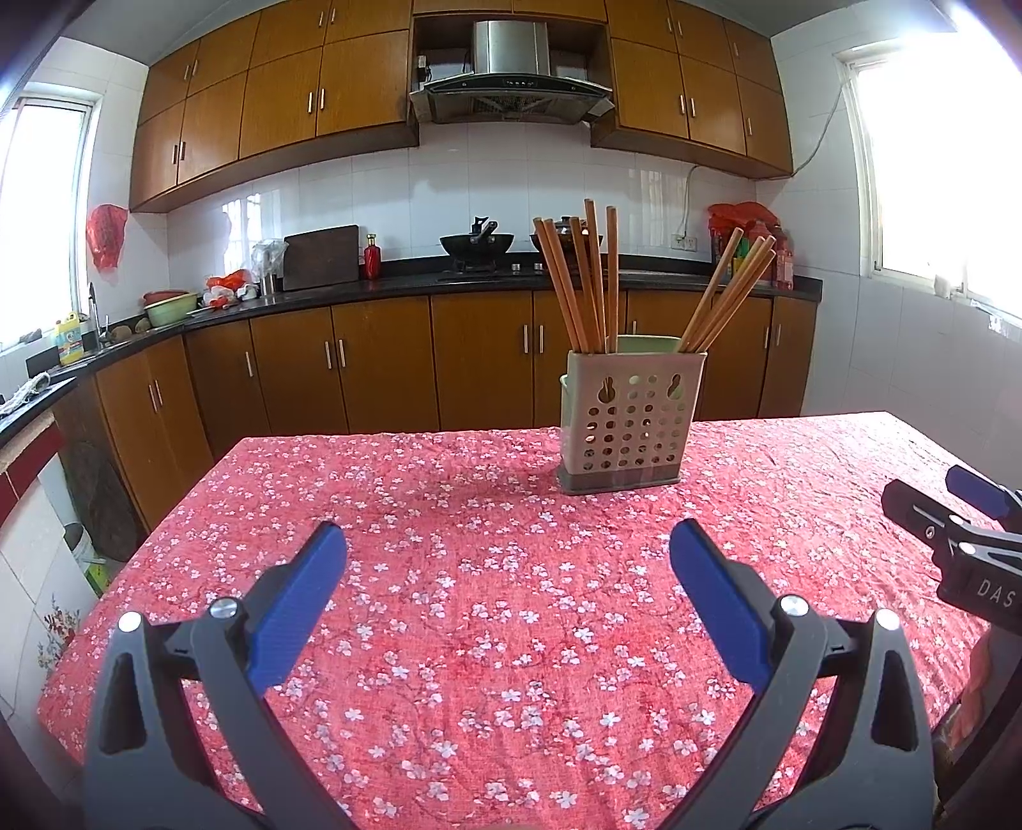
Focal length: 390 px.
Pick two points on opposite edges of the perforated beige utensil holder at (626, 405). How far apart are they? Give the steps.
Physical size ~ 15.5 cm
Edge pixels: (629, 488), (634, 335)
Size in pixels = sqrt((634 - 629)**2 + (488 - 335)**2) = 153 px
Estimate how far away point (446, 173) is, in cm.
168.1
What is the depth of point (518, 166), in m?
1.705
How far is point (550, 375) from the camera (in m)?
1.548
